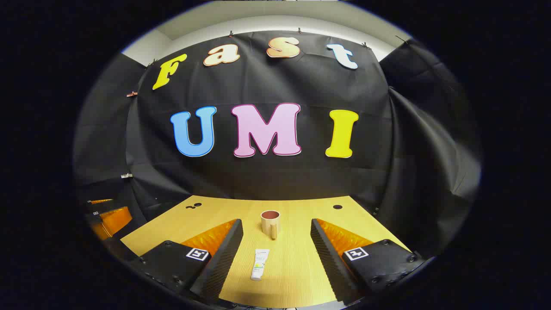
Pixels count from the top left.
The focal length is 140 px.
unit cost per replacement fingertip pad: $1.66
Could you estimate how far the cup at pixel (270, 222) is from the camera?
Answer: Approximately 455 mm
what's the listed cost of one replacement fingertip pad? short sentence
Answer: One replacement fingertip pad costs $1.66.
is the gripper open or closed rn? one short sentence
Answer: The gripper is open.
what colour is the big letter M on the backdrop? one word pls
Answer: Pink
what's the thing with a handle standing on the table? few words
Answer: A cup with a handle
